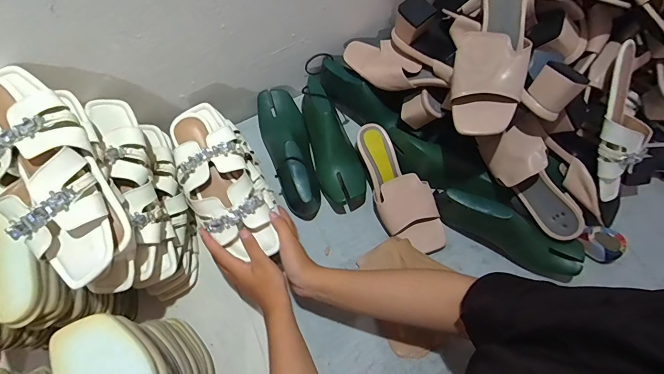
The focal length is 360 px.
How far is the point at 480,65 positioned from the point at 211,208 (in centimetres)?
40.5

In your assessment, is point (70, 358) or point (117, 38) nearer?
point (70, 358)

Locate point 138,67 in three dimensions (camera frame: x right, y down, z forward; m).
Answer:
(-0.267, -0.165, 0.498)

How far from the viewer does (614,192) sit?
0.572 meters

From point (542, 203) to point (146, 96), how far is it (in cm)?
62.7

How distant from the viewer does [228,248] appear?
0.504 metres

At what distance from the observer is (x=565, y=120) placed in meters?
0.527

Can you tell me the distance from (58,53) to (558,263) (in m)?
0.732

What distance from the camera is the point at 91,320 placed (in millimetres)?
371

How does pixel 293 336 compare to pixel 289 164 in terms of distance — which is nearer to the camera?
pixel 293 336

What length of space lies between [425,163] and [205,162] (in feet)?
1.134

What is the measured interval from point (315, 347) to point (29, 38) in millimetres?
535

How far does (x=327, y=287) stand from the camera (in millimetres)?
479

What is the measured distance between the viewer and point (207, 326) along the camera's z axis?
564 millimetres

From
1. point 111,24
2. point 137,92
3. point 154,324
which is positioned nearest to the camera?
point 111,24

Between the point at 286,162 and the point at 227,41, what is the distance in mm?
199

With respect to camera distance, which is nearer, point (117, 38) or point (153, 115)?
point (117, 38)

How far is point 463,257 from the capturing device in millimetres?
602

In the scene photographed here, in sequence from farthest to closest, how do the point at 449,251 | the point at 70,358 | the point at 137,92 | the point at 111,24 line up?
1. the point at 449,251
2. the point at 137,92
3. the point at 111,24
4. the point at 70,358

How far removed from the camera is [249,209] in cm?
49.2

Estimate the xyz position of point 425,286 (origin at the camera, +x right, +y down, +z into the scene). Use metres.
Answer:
(0.115, 0.122, 0.444)

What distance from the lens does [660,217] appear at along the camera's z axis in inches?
23.83

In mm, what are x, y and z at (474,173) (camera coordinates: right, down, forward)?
(240, -23, 606)
